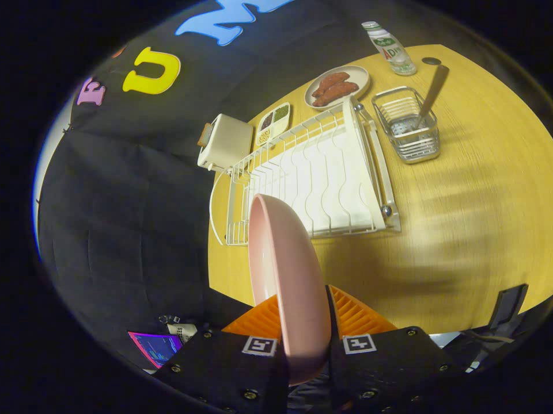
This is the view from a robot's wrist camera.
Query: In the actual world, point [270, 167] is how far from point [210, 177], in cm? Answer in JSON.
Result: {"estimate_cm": 82.7}
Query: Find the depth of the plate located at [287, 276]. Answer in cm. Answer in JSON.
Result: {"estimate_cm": 8.6}
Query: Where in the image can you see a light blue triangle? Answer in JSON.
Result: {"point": null}
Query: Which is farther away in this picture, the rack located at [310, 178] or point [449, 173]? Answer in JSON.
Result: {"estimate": "rack located at [310, 178]"}
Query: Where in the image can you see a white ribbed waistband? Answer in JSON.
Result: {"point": null}
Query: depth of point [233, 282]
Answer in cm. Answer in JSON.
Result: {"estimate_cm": 57.6}
